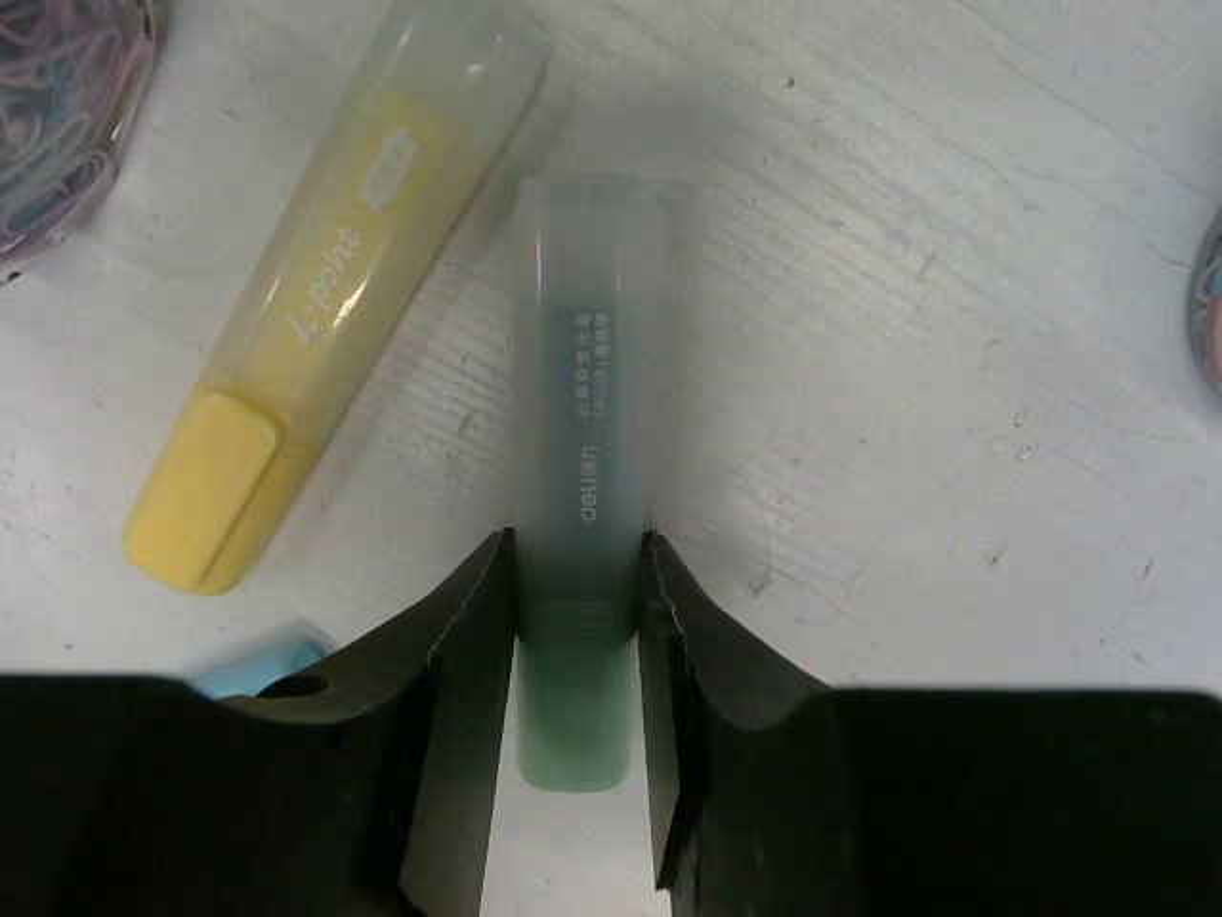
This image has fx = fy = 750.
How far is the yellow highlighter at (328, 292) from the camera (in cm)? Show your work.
Physical size ~ 2.5 cm
Endpoints: (262, 257), (394, 327)
Size in pixels = sqrt((394 - 262)**2 + (327 - 257)**2) = 149 px
Distance = focal length * physical size / size in pixels = 750 * 2.5 / 149 = 12.6 cm
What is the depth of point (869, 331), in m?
0.133
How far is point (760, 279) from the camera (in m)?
0.130
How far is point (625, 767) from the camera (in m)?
0.154
